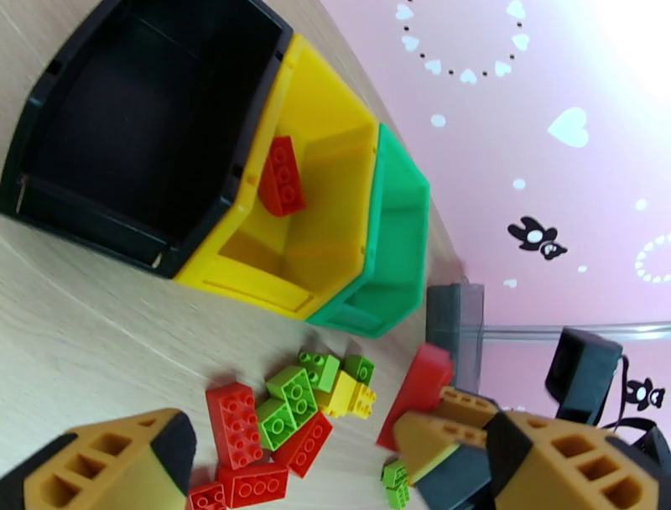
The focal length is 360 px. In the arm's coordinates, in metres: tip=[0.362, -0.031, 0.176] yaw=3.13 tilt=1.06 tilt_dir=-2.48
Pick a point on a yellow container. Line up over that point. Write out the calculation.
Yellow container: pixel (285, 264)
Going straight down, the gripper lands at: (125, 352)
Gap right in the picture ~ 0.138 m
Gap up in the picture ~ 0.065 m
Picture right, in the arm's axes = (cos(yaw), sin(yaw)) = (cos(3.13), sin(3.13)) = (-1.000, 0.012)
Picture up, in the arm's axes = (-sin(yaw), cos(yaw)) = (-0.012, -1.000)
Move = gap right * picture right + gap up * picture up = 0.138 * (-1.000, 0.012) + 0.065 * (-0.012, -1.000) = (-0.139, -0.063) m
Goal = tip + move = (0.362, -0.031) + (-0.139, -0.063) = (0.223, -0.094) m
Distance to move = sqrt((-0.139)**2 + (-0.063)**2) = 0.153 m
Lined up before the move (within 0.02 m)? 0.153 >= 0.02, so no
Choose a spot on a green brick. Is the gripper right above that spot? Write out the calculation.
Green brick: pixel (322, 367)
Going straight down, the gripper lands at: (125, 352)
Gap right in the picture ~ 0.166 m
Gap up in the picture ~ -0.024 m
Picture right, in the arm's axes = (cos(yaw), sin(yaw)) = (cos(3.13), sin(3.13)) = (-1.000, 0.012)
Picture up, in the arm's axes = (-sin(yaw), cos(yaw)) = (-0.012, -1.000)
Move = gap right * picture right + gap up * picture up = 0.166 * (-1.000, 0.012) + (-0.024) * (-0.012, -1.000) = (-0.166, 0.026) m
Goal = tip + move = (0.362, -0.031) + (-0.166, 0.026) = (0.196, -0.005) m
Distance to move = sqrt((-0.166)**2 + 0.026**2) = 0.168 m
Lined up (within 0.02 m)? 0.168 >= 0.02, so no
